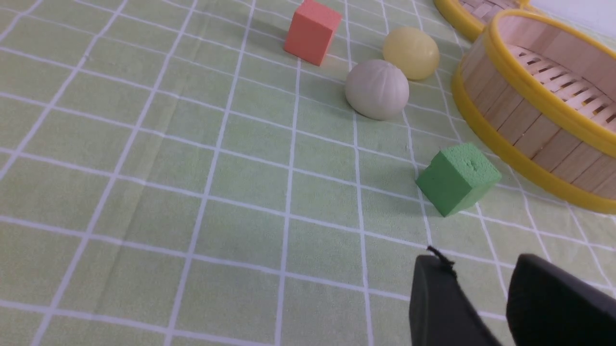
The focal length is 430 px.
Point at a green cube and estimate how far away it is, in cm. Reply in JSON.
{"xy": [460, 174], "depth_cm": 28.0}
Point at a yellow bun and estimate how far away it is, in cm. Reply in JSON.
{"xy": [409, 47], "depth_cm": 38.8}
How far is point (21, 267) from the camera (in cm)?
18.6
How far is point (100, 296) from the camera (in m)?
0.19
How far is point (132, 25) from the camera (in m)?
0.33
